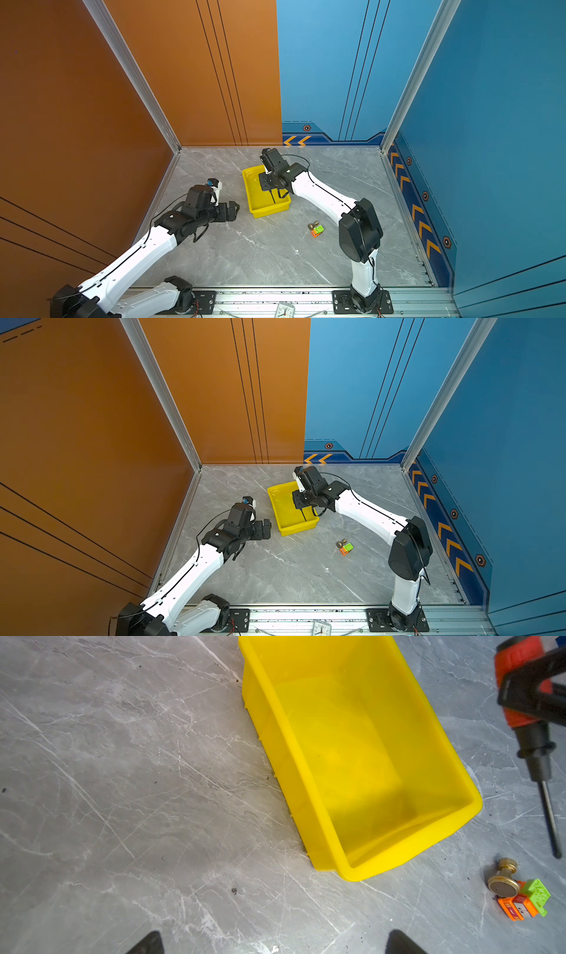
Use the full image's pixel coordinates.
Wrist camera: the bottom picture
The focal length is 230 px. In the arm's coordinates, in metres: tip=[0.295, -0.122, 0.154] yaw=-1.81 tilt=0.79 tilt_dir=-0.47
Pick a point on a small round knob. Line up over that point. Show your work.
Small round knob: pixel (502, 887)
Where the gripper would land: (242, 913)
Gap right in the image ≈ 0.320 m
Gap up in the image ≈ 0.022 m
Image right, in the arm's axes = (cos(yaw), sin(yaw)) = (cos(-1.81), sin(-1.81)) = (-0.237, -0.972)
Image up, in the arm's axes = (-sin(yaw), cos(yaw)) = (0.972, -0.237)
Move = gap right * image right + gap up * image up = 0.320 * (-0.237, -0.972) + 0.022 * (0.972, -0.237) = (-0.054, -0.316) m
Target = tip + move = (0.295, -0.122) + (-0.054, -0.316) = (0.241, -0.438) m
Distance to move = sqrt((-0.054)^2 + (-0.316)^2) = 0.321 m
Already lined up (within 0.02 m)? 0.321 >= 0.02, so no
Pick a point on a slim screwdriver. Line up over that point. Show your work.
Slim screwdriver: pixel (534, 748)
Where the gripper would land: (242, 913)
Gap right in the image ≈ 0.147 m
Gap up in the image ≈ 0.093 m
Image right, in the arm's axes = (cos(yaw), sin(yaw)) = (cos(-1.81), sin(-1.81)) = (-0.237, -0.972)
Image up, in the arm's axes = (-sin(yaw), cos(yaw)) = (0.972, -0.237)
Move = gap right * image right + gap up * image up = 0.147 * (-0.237, -0.972) + 0.093 * (0.972, -0.237) = (0.056, -0.165) m
Target = tip + move = (0.295, -0.122) + (0.056, -0.165) = (0.351, -0.287) m
Distance to move = sqrt(0.056^2 + (-0.165)^2) = 0.174 m
Already lined up (within 0.02 m)? 0.174 >= 0.02, so no
